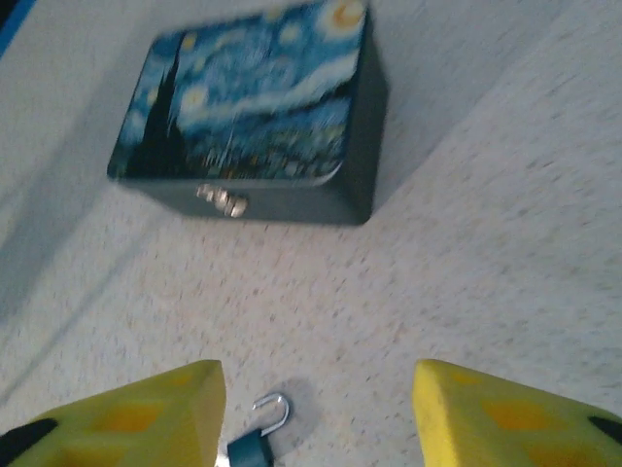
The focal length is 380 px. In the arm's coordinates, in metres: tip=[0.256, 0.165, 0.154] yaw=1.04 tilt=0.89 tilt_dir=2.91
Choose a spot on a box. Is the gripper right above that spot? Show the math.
Box: pixel (253, 125)
Going straight down, the gripper lands at: (405, 384)
Gap right in the picture ≈ -0.063 m
Gap up in the picture ≈ 0.143 m
Picture right, in the arm's axes = (cos(yaw), sin(yaw)) = (cos(1.04), sin(1.04)) = (0.506, 0.862)
Picture up, in the arm's axes = (-sin(yaw), cos(yaw)) = (-0.862, 0.506)
Move = gap right × picture right + gap up × picture up = -0.063 × (0.506, 0.862) + 0.143 × (-0.862, 0.506) = (-0.155, 0.018) m
Target = tip + move = (0.256, 0.165) + (-0.155, 0.018) = (0.101, 0.183) m
Length of the move = √((-0.155)² + 0.018²) = 0.156 m
Lined up (within 0.02 m)? 0.156 ≥ 0.02, so no
